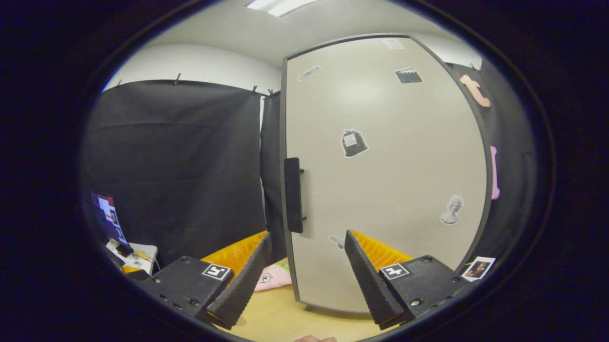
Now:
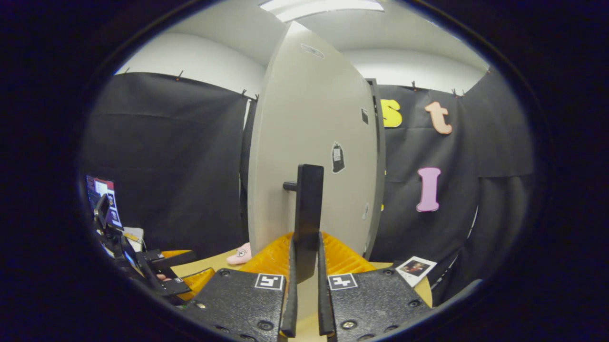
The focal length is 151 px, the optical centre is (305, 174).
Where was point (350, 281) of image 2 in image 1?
on the gripper
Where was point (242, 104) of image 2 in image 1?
[255, 102]
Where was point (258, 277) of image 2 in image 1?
on the gripper
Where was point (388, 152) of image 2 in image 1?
hidden
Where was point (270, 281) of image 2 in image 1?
on the gripper
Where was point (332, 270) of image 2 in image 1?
on the gripper
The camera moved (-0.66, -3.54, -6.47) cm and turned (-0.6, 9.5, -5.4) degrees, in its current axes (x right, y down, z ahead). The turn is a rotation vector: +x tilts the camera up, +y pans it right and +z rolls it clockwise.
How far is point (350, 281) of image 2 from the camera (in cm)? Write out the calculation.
In image 1: it moves with the camera, so can't triangulate
Depth ≈ 5.6 cm
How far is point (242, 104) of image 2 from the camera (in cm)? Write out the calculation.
In image 1: (255, 102)
Lens distortion: too large to triangulate
Depth ≈ 92.8 cm
